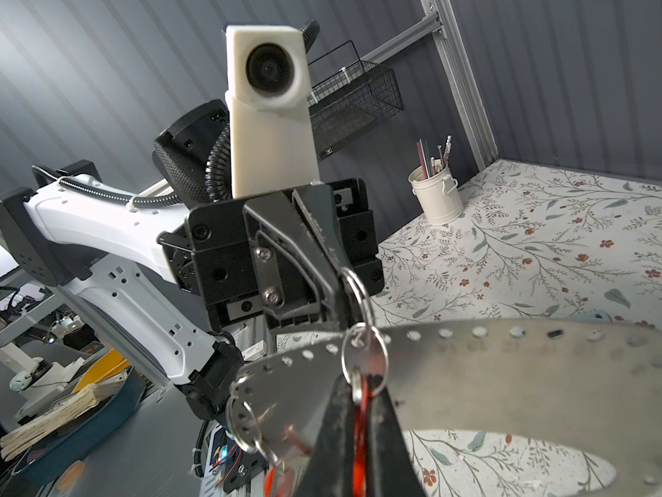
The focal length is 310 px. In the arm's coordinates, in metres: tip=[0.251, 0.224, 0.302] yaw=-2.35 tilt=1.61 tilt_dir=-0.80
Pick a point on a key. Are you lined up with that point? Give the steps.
Key: pixel (358, 452)
Where the gripper would land if lowered vertically: (358, 391)
Gap right in the picture ≈ 0.006 m
Gap up in the picture ≈ -0.024 m
Picture right, in the arm's axes = (cos(yaw), sin(yaw)) = (cos(-2.35), sin(-2.35)) = (-0.703, -0.711)
Picture up, in the arm's axes = (-sin(yaw), cos(yaw)) = (0.711, -0.703)
Move = gap right × picture right + gap up × picture up = 0.006 × (-0.703, -0.711) + (-0.024) × (0.711, -0.703) = (-0.021, 0.013) m
New position = tip + move = (0.251, 0.224) + (-0.021, 0.013) = (0.230, 0.237) m
Distance to move = √((-0.021)² + 0.013²) = 0.025 m
Lined up (within 0.02 m)? 0.025 ≥ 0.02, so no
